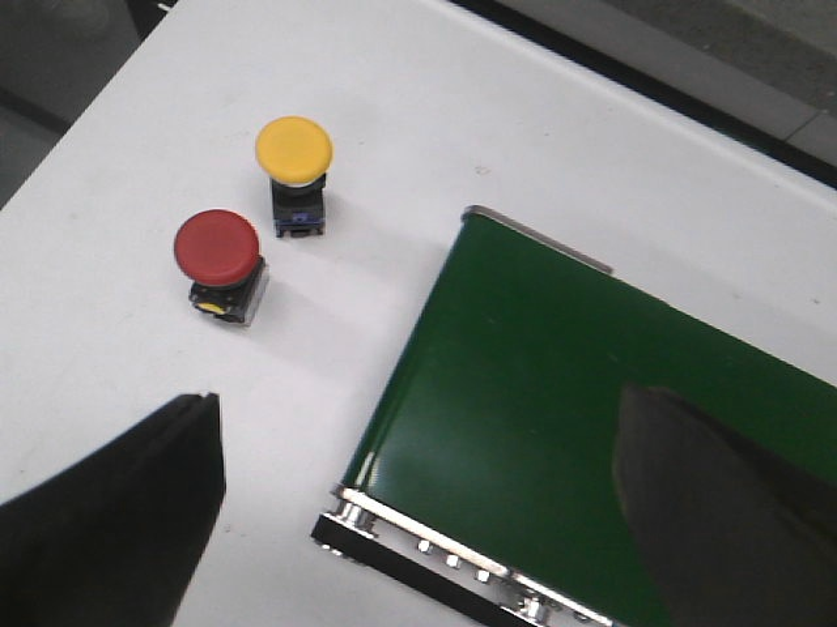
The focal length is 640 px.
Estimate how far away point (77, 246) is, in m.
0.362
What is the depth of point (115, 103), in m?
0.396
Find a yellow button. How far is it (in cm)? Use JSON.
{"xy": [292, 146], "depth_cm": 32.2}
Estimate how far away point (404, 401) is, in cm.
29.1
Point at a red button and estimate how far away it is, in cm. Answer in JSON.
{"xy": [216, 242], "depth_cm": 29.8}
